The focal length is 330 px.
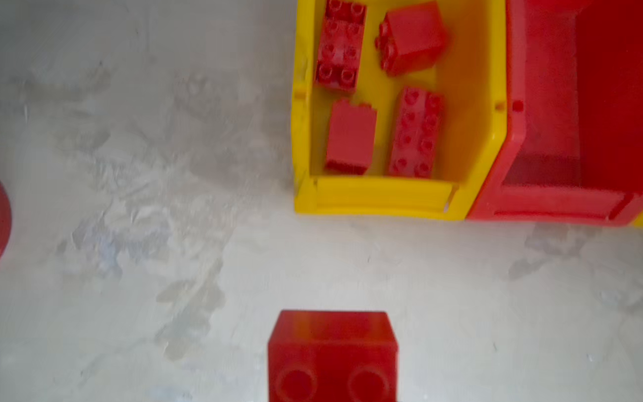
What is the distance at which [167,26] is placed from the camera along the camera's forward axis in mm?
271

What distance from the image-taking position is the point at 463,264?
0.25 meters

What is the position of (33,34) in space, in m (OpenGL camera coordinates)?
(-0.213, 0.114, -0.264)

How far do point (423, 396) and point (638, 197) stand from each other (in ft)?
0.64

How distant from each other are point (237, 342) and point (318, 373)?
18.2 centimetres

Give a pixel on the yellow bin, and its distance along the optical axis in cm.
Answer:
[387,197], 21.7 cm

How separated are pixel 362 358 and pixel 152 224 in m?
0.22

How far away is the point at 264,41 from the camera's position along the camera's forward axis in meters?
0.27

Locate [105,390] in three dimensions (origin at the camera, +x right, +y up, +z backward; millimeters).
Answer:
(-151, -126, -229)

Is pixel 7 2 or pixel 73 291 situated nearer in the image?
pixel 73 291

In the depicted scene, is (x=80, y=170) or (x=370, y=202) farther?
(x=80, y=170)

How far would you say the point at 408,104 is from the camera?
0.816 ft

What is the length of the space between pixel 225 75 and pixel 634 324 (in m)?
0.37

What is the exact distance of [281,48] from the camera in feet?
0.90

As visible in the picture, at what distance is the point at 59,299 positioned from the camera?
0.24 metres

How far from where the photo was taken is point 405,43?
9.55 inches

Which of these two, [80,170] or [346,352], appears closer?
[346,352]

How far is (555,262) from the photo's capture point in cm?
25.6

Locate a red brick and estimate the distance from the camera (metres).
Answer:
(332, 348), 0.078 metres
